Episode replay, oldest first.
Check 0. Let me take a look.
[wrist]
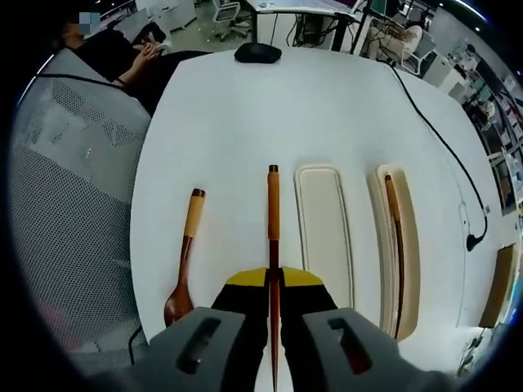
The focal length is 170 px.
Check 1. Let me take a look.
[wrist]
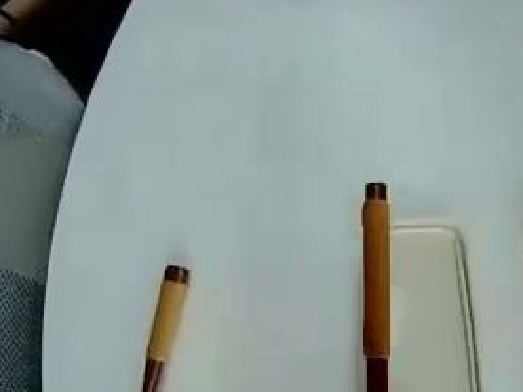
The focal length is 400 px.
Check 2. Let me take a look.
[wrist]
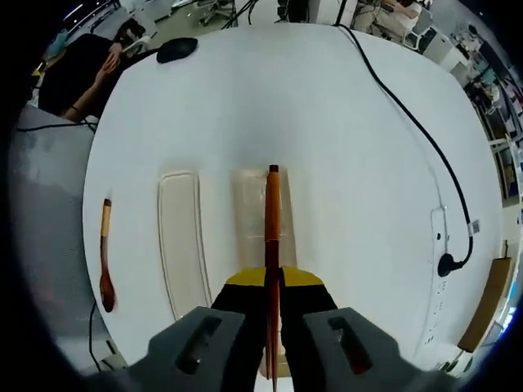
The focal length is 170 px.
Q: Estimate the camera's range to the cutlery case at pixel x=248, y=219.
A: Approx. 0.163 metres
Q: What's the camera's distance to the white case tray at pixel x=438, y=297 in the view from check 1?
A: Approx. 0.195 metres
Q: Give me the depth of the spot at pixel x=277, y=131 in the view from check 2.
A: Approx. 0.186 metres
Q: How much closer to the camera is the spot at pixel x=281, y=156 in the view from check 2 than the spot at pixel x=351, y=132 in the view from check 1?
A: 0.075 metres
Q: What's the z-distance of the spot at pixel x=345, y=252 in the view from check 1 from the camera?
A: Approx. 0.219 metres
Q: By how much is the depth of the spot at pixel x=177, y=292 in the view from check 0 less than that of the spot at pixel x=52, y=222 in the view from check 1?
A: 0.157 metres
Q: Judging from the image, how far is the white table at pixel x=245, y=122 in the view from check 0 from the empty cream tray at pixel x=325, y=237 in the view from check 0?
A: Approx. 0.179 metres
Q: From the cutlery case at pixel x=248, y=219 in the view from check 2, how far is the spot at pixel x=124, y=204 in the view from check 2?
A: Approx. 0.179 metres
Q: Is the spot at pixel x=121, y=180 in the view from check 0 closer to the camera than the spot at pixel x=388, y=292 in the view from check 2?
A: No
